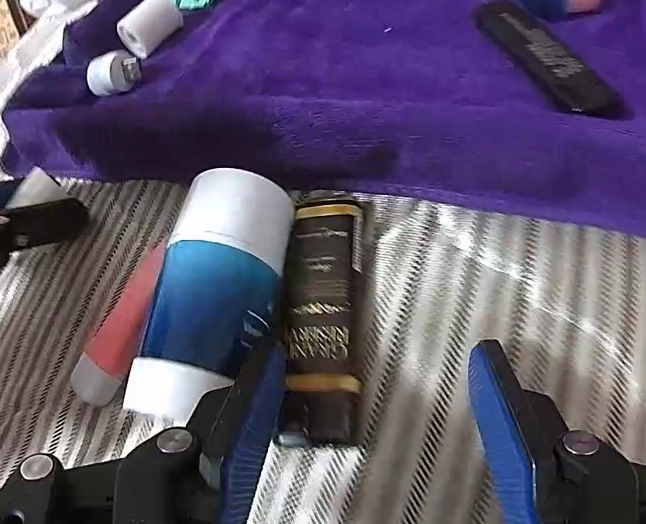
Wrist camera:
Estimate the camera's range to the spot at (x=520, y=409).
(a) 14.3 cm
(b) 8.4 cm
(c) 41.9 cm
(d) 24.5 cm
b
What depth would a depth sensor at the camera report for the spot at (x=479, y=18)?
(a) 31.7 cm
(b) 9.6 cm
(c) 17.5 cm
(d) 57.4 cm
c
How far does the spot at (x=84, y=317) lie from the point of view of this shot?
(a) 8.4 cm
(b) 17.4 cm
b
